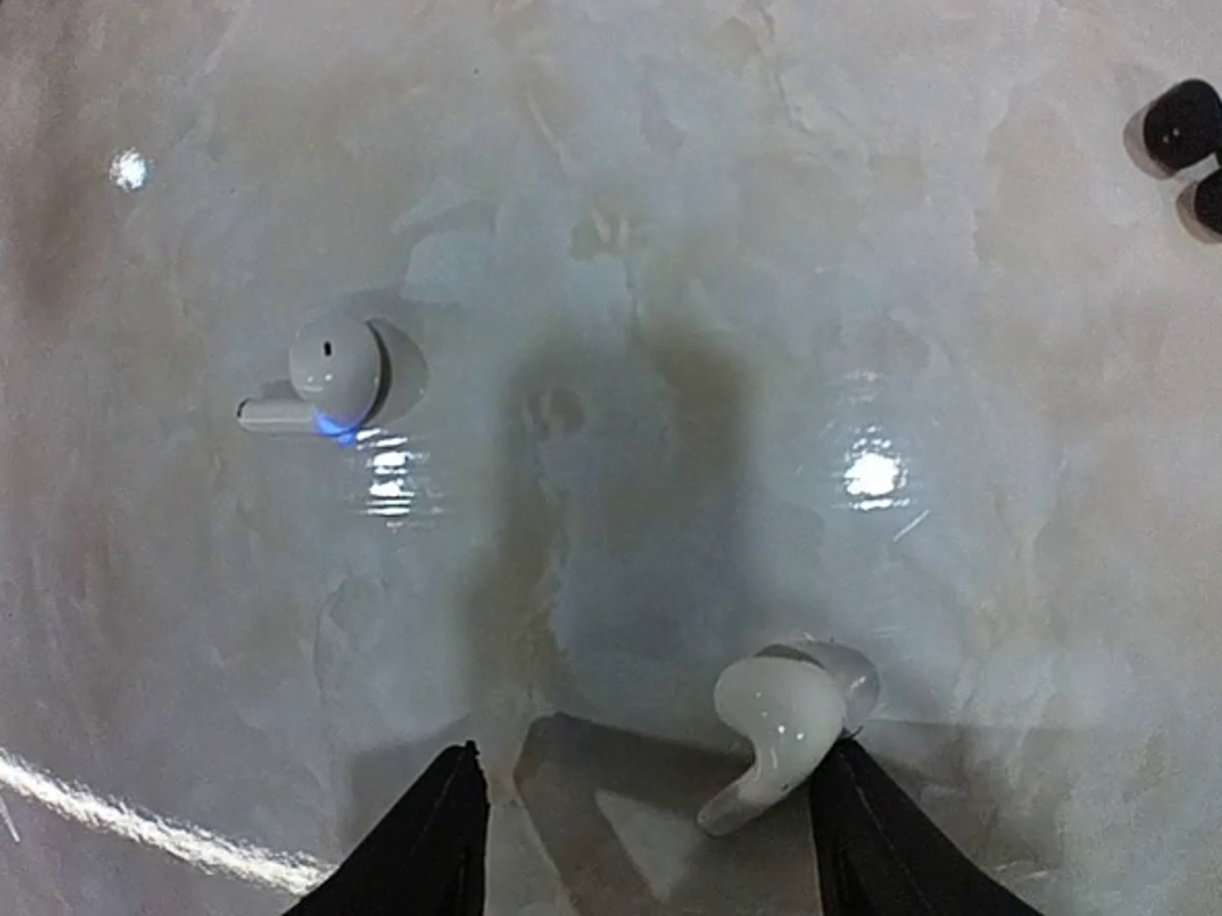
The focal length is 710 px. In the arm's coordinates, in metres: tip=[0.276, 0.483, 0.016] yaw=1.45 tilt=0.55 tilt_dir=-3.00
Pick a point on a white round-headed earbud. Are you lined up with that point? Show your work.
White round-headed earbud: at (335, 358)
Going straight down, the gripper lands at: (655, 762)
Gap right in the picture ≈ -0.046 m
Gap up in the picture ≈ 0.063 m
Picture right, in the arm's axes = (cos(yaw), sin(yaw)) = (cos(1.45), sin(1.45)) = (0.121, 0.993)
Picture up, in the arm's axes = (-sin(yaw), cos(yaw)) = (-0.993, 0.121)
Move = gap right * picture right + gap up * picture up = -0.046 * (0.121, 0.993) + 0.063 * (-0.993, 0.121) = (-0.068, -0.038) m
New position = tip + move = (0.276, 0.483) + (-0.068, -0.038) = (0.208, 0.445) m
Length of the move = sqrt((-0.068)^2 + (-0.038)^2) = 0.078 m
Lined up (within 0.02 m)? 0.078 >= 0.02, so no
